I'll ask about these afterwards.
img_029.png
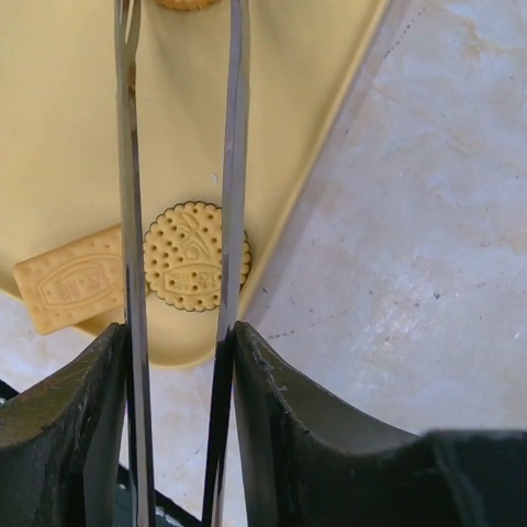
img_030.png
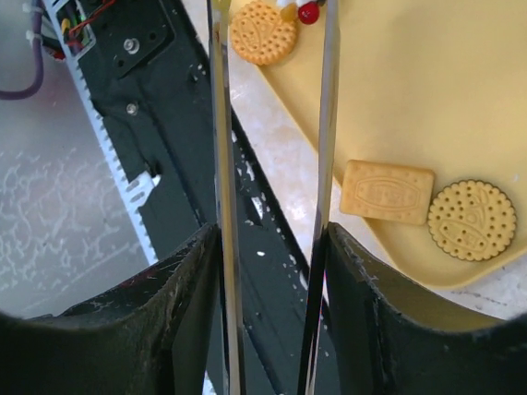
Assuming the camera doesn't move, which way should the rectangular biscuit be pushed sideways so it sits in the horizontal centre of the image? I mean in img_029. right
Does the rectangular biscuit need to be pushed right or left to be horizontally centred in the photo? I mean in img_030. left
